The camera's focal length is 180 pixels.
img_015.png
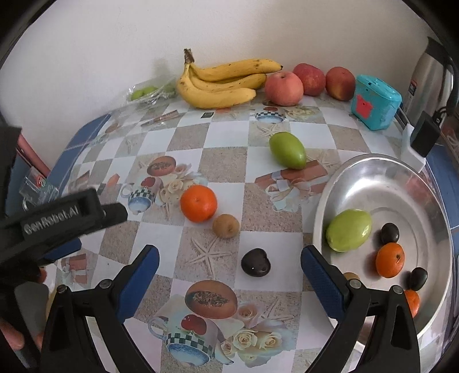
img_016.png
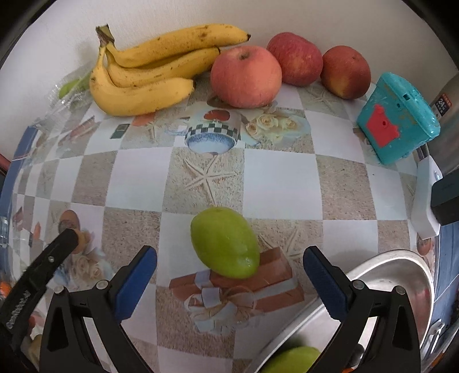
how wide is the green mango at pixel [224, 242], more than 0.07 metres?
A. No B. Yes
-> A.
